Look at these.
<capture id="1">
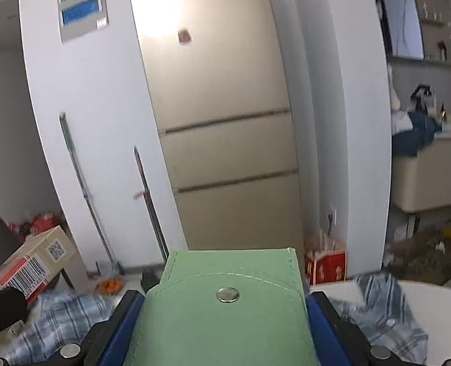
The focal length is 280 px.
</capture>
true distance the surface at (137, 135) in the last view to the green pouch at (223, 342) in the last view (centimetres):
159.4
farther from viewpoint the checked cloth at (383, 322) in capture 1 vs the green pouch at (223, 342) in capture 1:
checked cloth
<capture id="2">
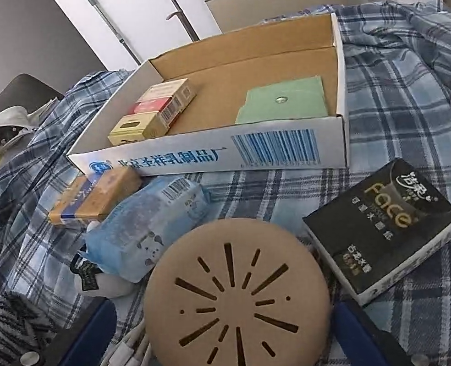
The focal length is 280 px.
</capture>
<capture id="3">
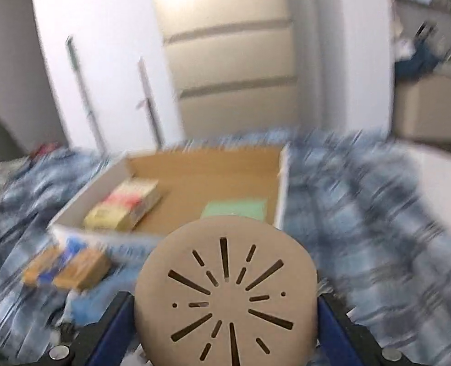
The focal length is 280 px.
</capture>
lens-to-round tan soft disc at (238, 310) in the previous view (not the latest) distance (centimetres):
10.2
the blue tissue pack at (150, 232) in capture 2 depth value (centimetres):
14.4
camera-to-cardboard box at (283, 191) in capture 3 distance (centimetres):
25.8
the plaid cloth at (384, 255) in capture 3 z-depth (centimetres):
21.4
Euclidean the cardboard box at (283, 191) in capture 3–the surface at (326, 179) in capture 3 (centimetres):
10.6
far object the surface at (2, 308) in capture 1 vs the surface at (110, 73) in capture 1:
surface at (110, 73) in capture 1
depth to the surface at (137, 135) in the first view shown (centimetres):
156.1
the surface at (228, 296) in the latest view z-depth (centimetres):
10.4
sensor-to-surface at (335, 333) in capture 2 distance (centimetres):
9.6
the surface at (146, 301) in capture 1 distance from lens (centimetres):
10.4
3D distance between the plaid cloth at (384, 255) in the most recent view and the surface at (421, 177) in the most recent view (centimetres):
19.5
